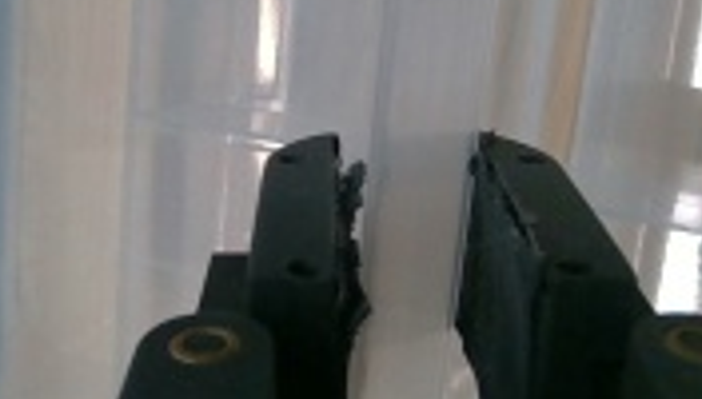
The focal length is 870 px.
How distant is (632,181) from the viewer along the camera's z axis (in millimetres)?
264

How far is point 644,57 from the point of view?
0.845 feet

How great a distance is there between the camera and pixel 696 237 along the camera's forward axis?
0.843 ft

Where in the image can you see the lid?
(408, 281)

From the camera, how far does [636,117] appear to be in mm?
261

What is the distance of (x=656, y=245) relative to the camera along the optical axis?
0.860 ft

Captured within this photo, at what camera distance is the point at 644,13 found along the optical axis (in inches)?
10.08
